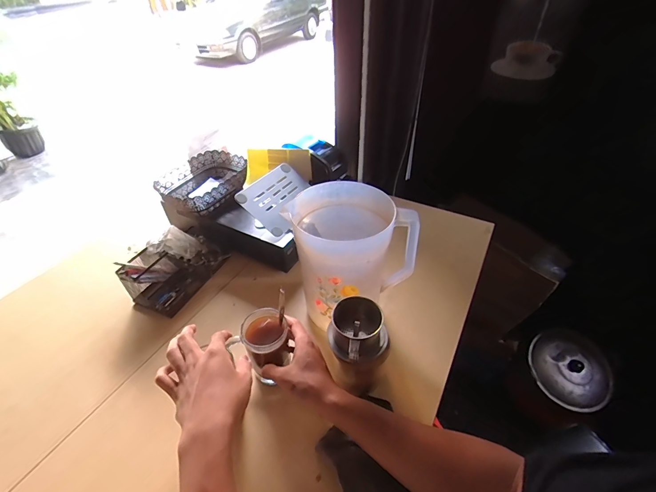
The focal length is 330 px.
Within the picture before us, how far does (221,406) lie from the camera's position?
1.166 ft

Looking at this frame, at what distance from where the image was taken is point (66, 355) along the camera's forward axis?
0.633m

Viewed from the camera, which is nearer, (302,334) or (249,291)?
(302,334)

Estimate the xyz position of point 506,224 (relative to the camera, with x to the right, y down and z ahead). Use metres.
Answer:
(0.732, -0.087, 1.333)

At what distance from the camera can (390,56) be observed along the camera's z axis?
837 mm

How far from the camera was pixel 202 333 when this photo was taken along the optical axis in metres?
0.608

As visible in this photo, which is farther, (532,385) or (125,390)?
(532,385)

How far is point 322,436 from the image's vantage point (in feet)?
1.602

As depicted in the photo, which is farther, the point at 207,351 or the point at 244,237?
the point at 244,237

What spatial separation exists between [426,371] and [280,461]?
28.1 centimetres

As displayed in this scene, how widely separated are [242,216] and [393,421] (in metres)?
0.540

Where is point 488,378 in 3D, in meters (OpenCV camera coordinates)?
(0.667, 0.552, 1.354)

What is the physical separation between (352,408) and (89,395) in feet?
1.456

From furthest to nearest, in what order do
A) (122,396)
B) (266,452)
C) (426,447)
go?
(122,396) → (266,452) → (426,447)

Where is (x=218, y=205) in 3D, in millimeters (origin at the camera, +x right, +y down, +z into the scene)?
(-253, -93, 752)

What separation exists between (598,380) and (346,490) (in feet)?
4.311

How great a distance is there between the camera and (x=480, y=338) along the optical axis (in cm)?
137.4

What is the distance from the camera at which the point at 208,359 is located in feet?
1.316

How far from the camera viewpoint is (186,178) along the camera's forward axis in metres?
0.795

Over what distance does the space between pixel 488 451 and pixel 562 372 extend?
3.905ft

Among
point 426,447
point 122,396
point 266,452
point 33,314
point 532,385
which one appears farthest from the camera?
point 532,385

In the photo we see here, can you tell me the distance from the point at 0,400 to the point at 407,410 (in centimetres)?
70.5

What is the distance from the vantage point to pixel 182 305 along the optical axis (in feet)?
2.193
